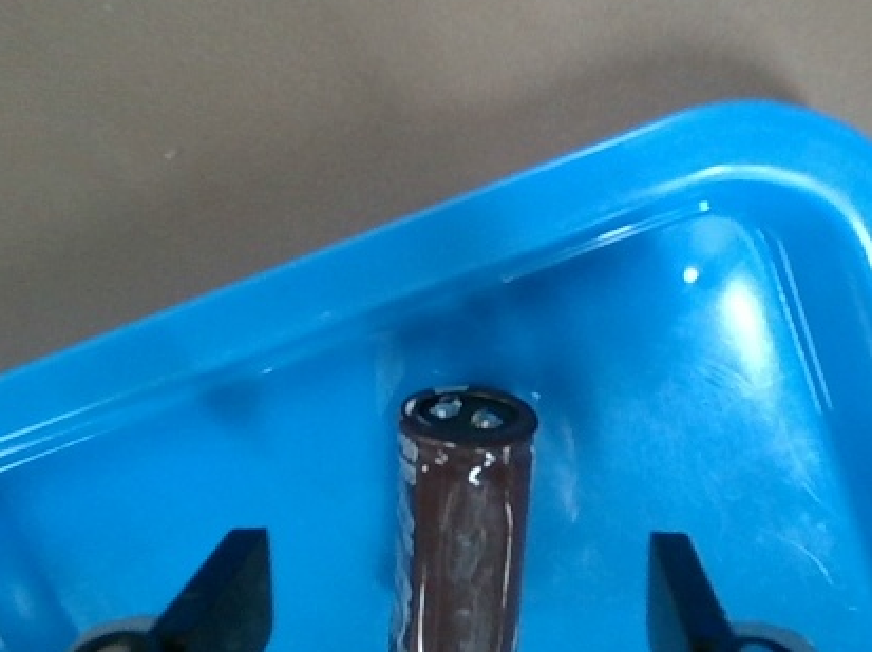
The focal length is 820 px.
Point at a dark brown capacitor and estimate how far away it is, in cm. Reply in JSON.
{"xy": [461, 534], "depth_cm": 16.5}
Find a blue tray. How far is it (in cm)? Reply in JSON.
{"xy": [841, 401], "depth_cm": 17.8}
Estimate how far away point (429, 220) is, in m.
0.14
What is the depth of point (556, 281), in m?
0.18
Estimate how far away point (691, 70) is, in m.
0.17
